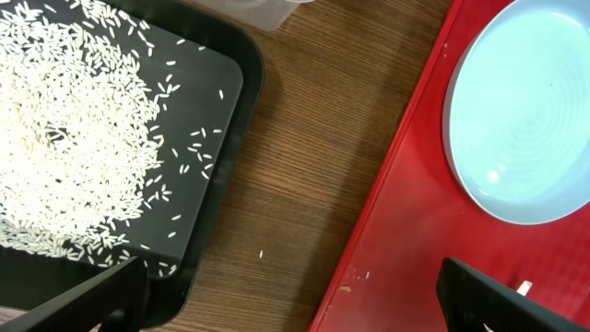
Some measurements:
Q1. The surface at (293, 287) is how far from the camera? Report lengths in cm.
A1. 23.9cm

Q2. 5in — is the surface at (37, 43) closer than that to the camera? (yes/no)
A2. no

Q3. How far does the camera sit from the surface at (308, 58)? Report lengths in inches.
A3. 8.2in

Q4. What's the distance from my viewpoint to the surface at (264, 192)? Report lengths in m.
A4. 0.220m

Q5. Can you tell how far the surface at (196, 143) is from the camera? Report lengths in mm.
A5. 201mm

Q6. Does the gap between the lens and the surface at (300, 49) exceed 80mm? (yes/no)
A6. yes

